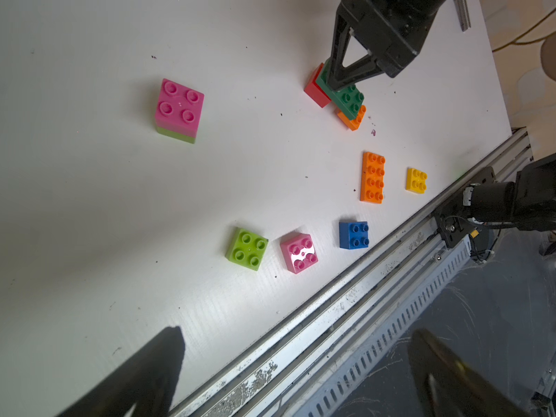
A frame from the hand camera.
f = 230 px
<question>To reach the pink brick @ (180, 100), which way would the small orange brick @ (372, 161) need to slide across the image, right or left?</question>
<answer>left</answer>
<question>Suppose the small orange brick @ (372, 161) doesn't move. Would the pink brick @ (180, 100) have to travel farther from the camera or closer to the camera to reach it?</question>
<answer>farther</answer>
